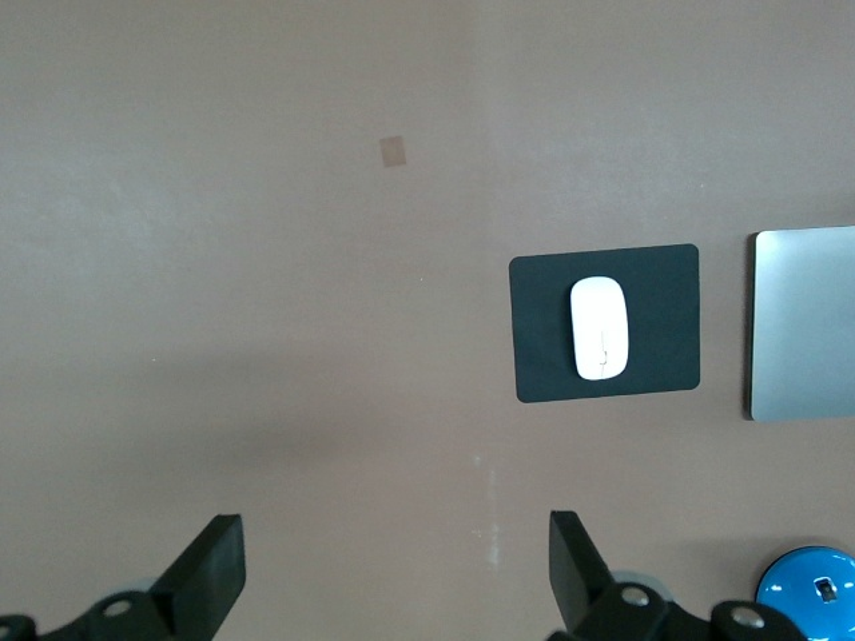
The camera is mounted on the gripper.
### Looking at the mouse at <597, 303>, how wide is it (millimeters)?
around 59 mm

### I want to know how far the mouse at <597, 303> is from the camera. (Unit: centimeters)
around 55.0 cm

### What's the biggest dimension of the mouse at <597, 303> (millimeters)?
around 111 mm

